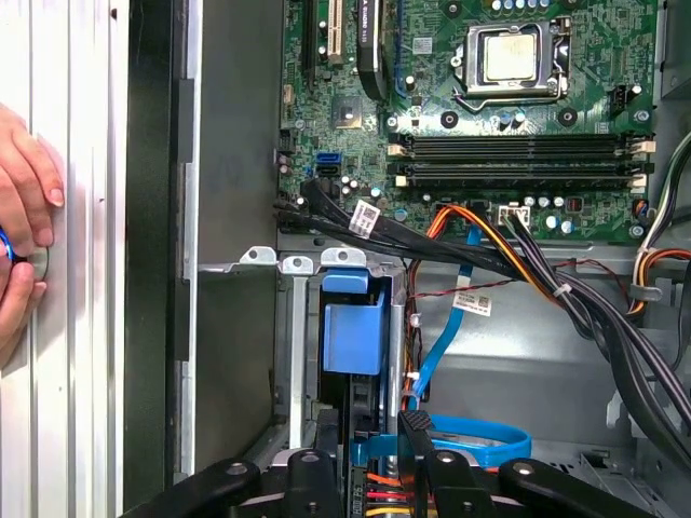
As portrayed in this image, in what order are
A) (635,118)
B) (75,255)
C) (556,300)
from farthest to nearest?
1. (75,255)
2. (635,118)
3. (556,300)

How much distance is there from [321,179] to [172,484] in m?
0.208

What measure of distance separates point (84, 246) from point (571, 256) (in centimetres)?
38.9

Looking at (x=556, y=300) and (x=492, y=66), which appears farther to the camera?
(x=492, y=66)

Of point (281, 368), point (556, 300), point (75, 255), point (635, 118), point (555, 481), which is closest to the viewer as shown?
point (555, 481)

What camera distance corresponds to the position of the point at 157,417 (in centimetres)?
16.2

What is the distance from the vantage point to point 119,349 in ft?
1.207

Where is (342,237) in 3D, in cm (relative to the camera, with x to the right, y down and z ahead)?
(-0.1, -1.6, 25.1)

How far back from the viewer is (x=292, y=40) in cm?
31.0

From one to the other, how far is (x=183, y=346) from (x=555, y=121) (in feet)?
0.864

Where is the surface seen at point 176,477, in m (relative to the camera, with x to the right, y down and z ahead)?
(-0.066, 0.084, 0.167)

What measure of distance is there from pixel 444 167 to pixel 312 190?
0.298ft

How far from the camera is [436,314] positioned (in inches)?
12.34

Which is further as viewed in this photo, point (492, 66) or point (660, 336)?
point (492, 66)

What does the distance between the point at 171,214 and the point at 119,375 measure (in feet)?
0.882

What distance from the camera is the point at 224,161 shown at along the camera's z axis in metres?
0.215

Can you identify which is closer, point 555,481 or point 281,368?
point 555,481

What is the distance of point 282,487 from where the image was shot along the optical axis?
0.107m

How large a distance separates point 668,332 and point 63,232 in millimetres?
450

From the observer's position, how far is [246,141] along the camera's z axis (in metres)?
0.247

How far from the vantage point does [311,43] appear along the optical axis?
0.996 ft

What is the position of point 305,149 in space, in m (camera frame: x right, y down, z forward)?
(-0.028, -0.084, 0.310)

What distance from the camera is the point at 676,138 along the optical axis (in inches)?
10.74
